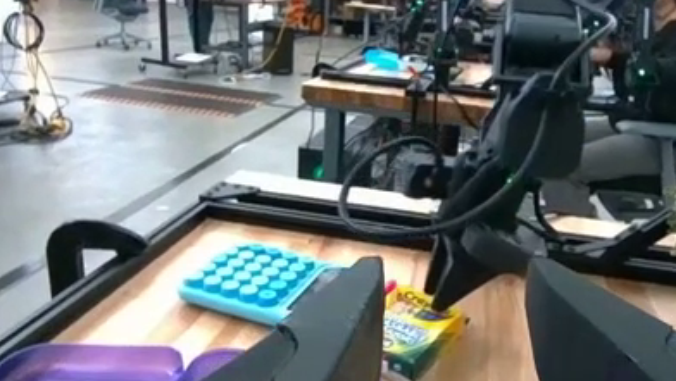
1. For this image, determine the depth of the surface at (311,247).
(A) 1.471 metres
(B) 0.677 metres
(B)
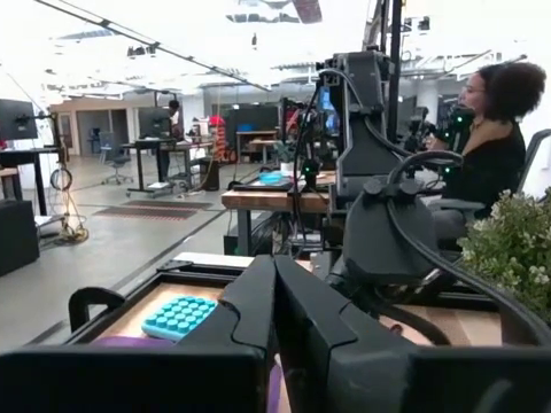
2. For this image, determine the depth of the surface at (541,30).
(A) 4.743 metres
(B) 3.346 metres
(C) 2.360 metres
(A)
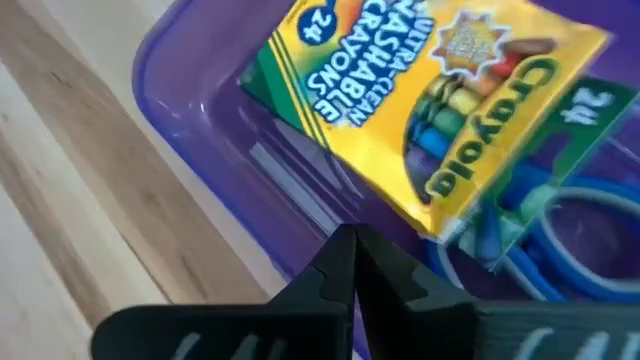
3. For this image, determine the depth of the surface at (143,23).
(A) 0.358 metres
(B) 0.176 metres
(B)
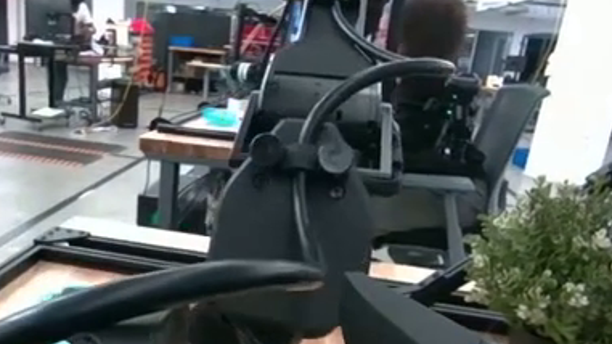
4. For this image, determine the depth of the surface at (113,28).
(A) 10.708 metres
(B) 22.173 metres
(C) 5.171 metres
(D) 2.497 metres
(C)
